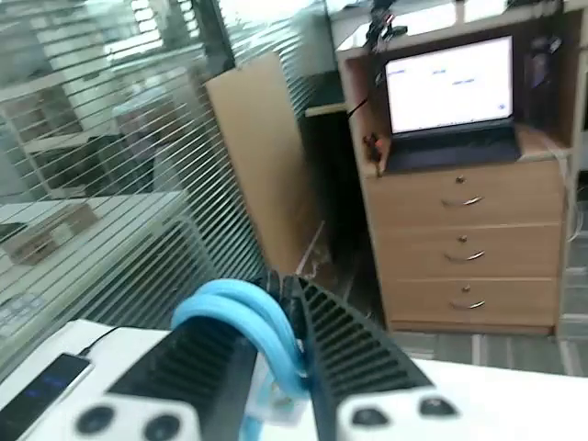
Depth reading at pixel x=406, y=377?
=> Its depth is about 88 mm.
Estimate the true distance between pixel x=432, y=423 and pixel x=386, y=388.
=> It comes to 12 mm.
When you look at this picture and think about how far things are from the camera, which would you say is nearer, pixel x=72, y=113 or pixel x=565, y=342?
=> Pixel x=72, y=113 is nearer.
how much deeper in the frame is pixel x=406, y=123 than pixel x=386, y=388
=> Looks like 1145 mm.
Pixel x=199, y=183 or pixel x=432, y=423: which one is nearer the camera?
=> Pixel x=432, y=423, I think.
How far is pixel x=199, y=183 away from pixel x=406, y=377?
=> Somewhere around 960 mm.
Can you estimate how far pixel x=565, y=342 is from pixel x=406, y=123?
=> Somewhere around 794 mm.
